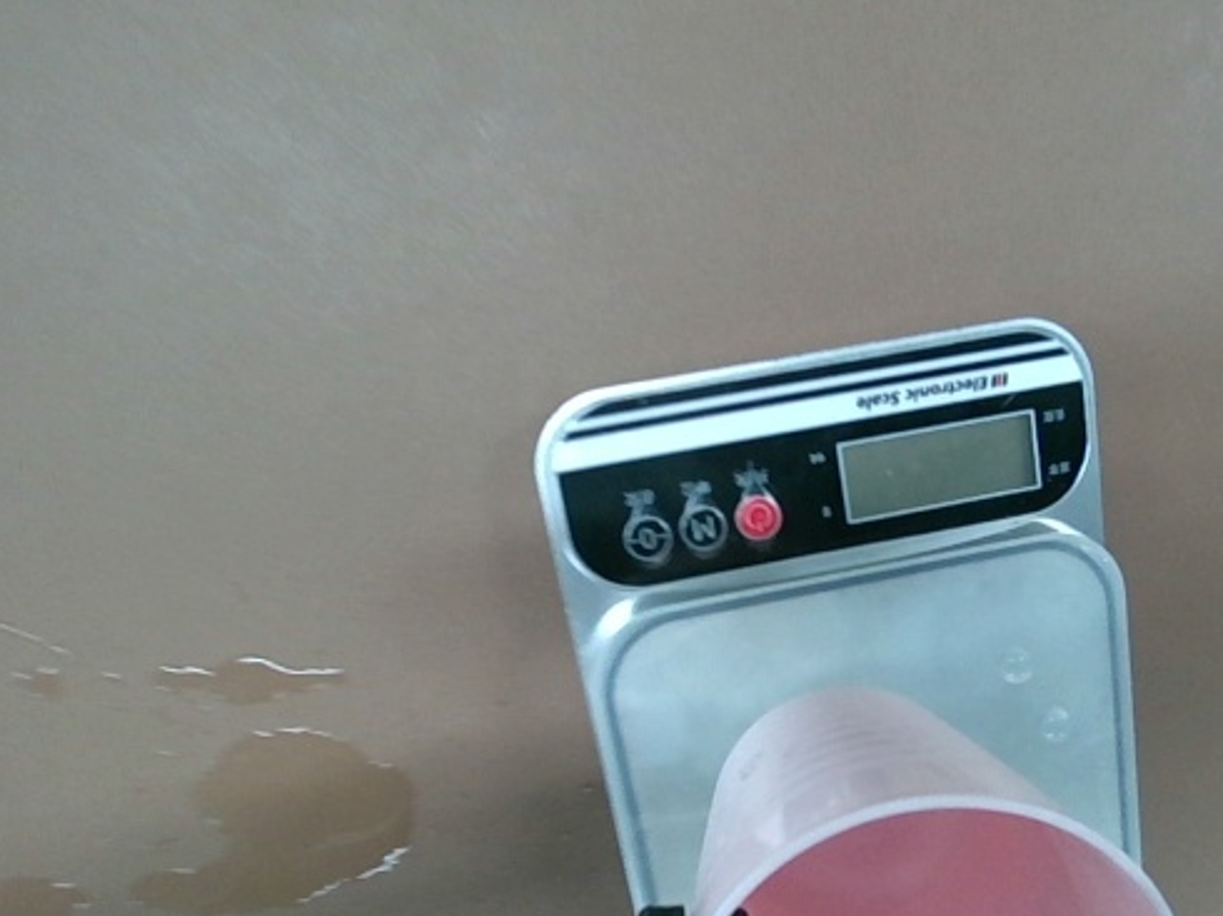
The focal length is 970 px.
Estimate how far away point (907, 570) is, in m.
0.25
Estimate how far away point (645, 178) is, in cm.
24.7
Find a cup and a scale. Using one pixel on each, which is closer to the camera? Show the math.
Cup: at (924, 897), depth ≈ 22.2 cm
Scale: at (779, 530), depth ≈ 25.5 cm
Depths: 22.2 < 25.5
Closer to the camera: cup
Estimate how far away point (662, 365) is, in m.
0.26
